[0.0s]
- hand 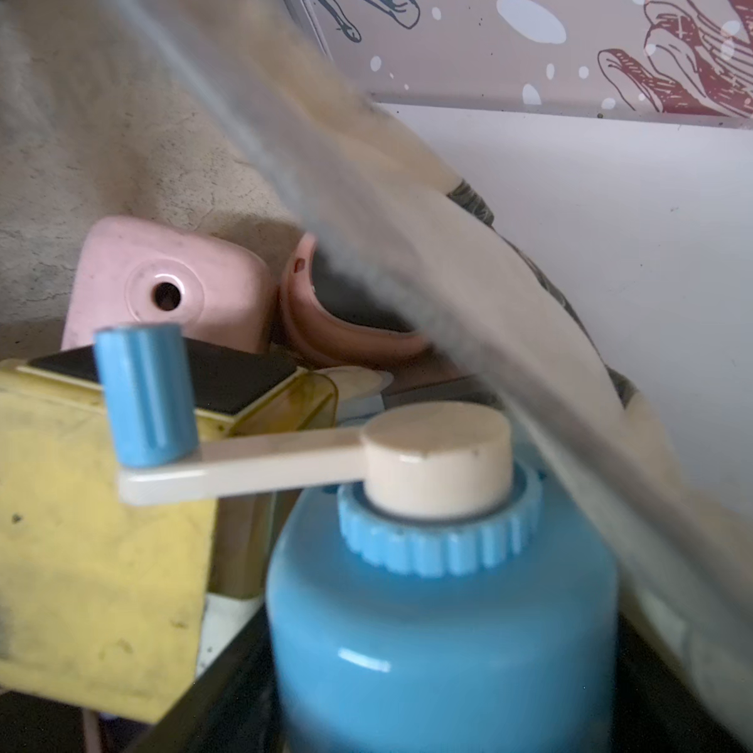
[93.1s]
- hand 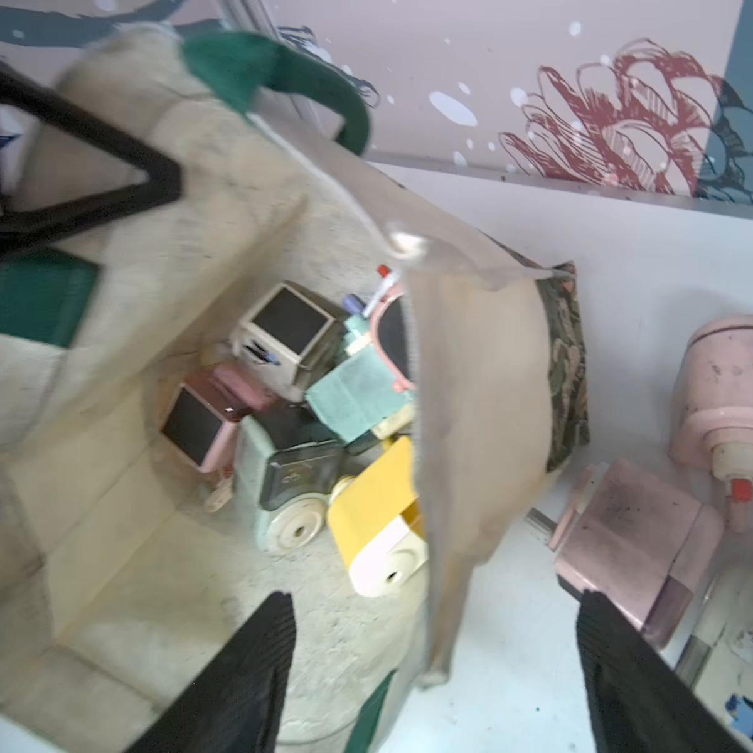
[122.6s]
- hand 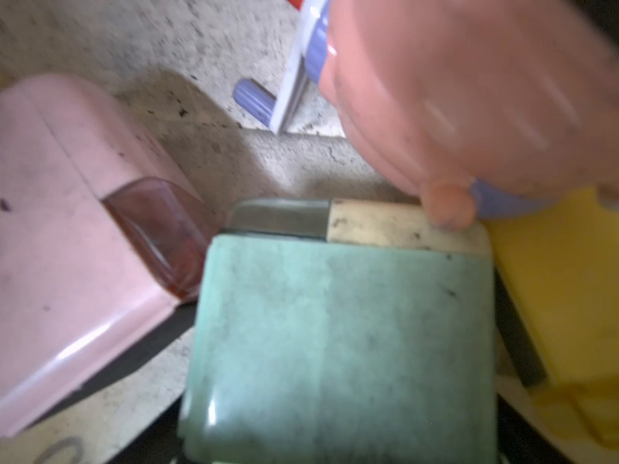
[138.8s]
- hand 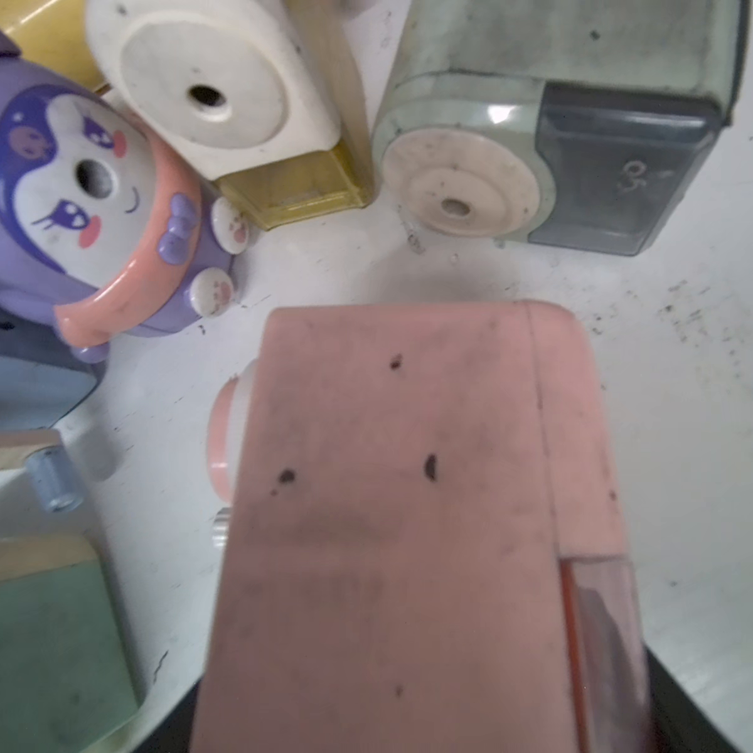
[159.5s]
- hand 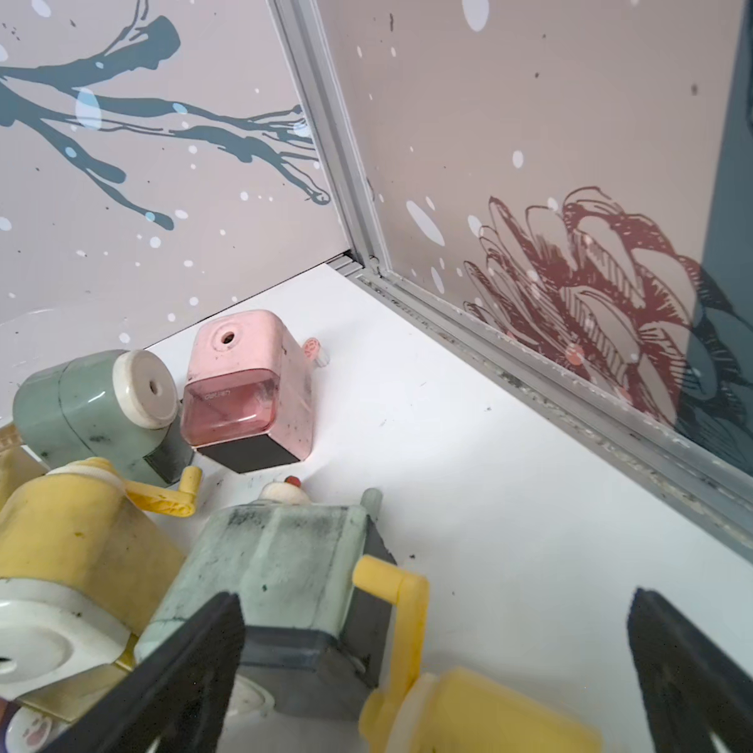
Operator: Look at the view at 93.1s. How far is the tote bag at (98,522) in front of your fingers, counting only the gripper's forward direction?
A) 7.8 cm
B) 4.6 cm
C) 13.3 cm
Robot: C) 13.3 cm
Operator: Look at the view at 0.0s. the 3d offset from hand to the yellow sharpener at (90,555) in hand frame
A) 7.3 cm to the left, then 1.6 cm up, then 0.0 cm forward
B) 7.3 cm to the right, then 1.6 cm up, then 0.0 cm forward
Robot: A) 7.3 cm to the left, then 1.6 cm up, then 0.0 cm forward
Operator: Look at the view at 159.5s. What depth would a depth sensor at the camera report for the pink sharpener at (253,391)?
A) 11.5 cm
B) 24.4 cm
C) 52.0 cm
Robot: B) 24.4 cm
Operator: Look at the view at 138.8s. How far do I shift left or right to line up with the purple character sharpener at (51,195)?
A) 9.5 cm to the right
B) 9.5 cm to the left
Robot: B) 9.5 cm to the left
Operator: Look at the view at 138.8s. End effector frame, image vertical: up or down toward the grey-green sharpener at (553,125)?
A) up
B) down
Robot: A) up
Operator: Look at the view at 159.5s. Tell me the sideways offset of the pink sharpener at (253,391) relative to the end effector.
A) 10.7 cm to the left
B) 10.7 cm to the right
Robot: A) 10.7 cm to the left
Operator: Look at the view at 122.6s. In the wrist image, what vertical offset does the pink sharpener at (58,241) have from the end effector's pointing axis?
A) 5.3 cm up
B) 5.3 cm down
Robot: A) 5.3 cm up
